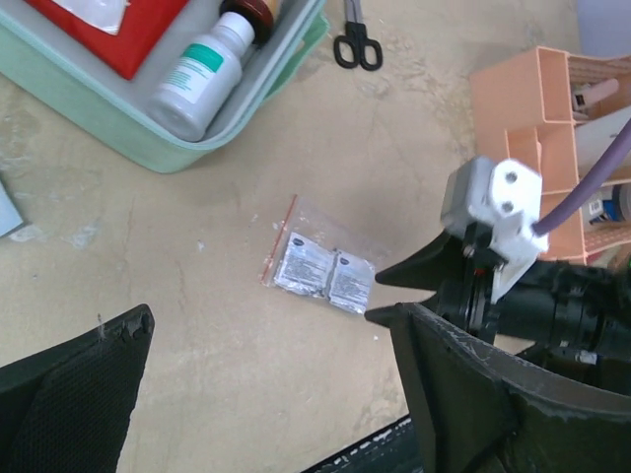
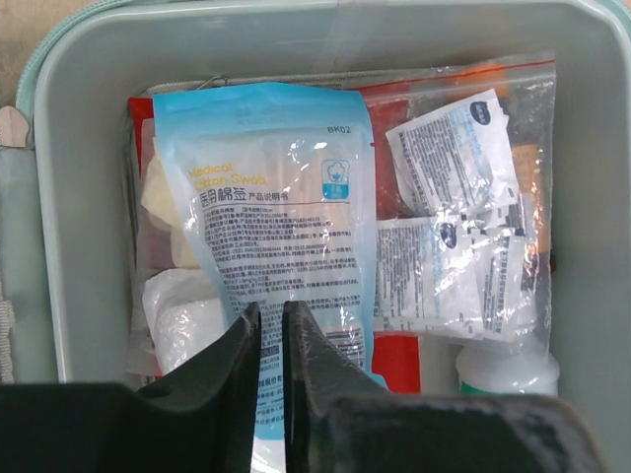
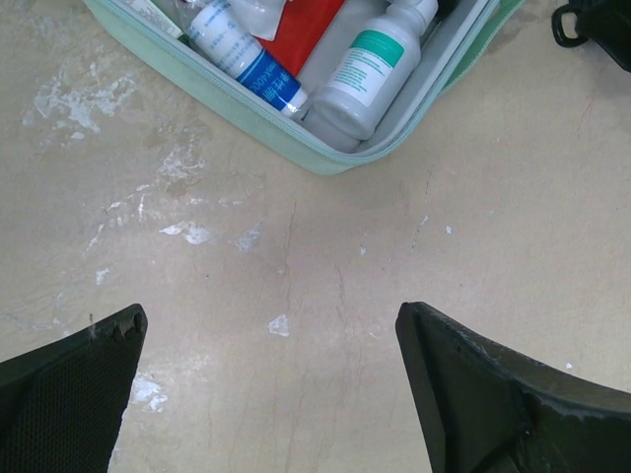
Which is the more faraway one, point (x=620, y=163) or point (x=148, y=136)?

Point (x=620, y=163).

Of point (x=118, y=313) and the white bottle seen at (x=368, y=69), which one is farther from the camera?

The white bottle seen at (x=368, y=69).

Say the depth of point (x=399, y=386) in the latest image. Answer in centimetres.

34.2 centimeters.

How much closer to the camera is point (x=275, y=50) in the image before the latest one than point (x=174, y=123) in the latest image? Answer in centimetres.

11.5 centimeters.

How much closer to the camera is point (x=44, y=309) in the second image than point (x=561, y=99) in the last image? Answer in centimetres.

20.3 centimeters.

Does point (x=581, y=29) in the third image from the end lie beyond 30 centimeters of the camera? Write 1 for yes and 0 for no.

1

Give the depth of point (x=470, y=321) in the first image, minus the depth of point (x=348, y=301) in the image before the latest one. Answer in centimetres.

8.0 centimeters.

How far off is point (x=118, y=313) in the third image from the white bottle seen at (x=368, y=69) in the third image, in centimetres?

20.6 centimeters.

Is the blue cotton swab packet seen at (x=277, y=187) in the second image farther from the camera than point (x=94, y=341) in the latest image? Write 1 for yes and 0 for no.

1

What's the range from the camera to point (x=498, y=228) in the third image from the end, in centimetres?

21.8 centimeters.

